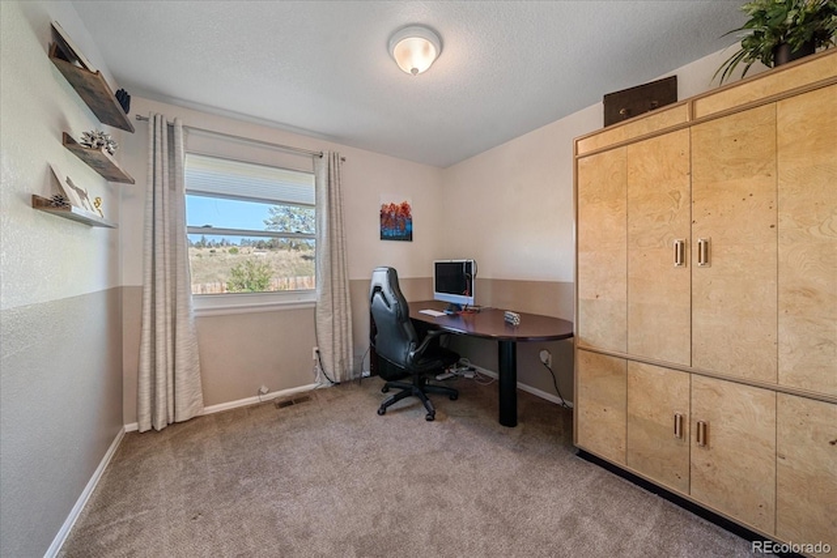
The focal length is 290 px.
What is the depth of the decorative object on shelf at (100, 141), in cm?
159.1
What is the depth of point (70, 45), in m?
1.356
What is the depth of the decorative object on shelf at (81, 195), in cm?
155.8
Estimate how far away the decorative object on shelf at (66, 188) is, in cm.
135.7
